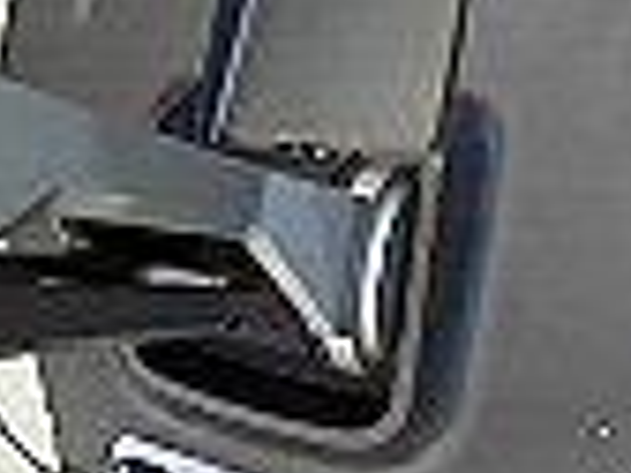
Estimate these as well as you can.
Query: camera to the surface at (41, 161) distance pls
I need it in cm. Tell me briefly.
Result: Relative to the camera, the surface at (41, 161) sits at a depth of 17.2 cm.
Query: Is the surface at (296, 86) at a shallower depth than the surface at (26, 198)?
Result: No.
Query: How far from the camera would you say the surface at (461, 416) is in cm? Tell me briefly.
Result: The distance from the camera to the surface at (461, 416) is 39.7 cm.
Query: is the surface at (266, 41) more distant from the lens than the surface at (507, 379)
Result: Yes.
Query: Is the gap between the camera and the surface at (56, 56) smaller than 30 cm?
Result: No.
